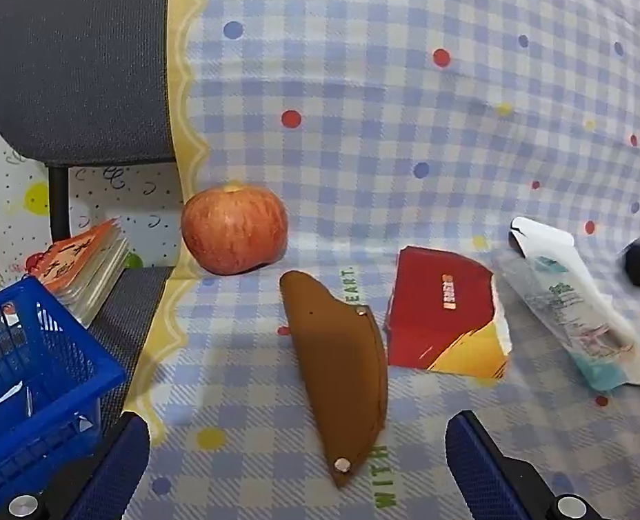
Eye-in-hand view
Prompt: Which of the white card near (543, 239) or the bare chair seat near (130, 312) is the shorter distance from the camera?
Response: The bare chair seat is closest.

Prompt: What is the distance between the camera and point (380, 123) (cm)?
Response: The camera is 32.3 cm from point (380, 123).

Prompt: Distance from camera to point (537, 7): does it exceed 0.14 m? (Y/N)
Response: Y

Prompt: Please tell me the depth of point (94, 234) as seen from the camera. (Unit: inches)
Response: I'd say 12.4 in.

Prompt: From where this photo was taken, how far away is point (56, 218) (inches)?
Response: The camera is 13.1 in from point (56, 218).

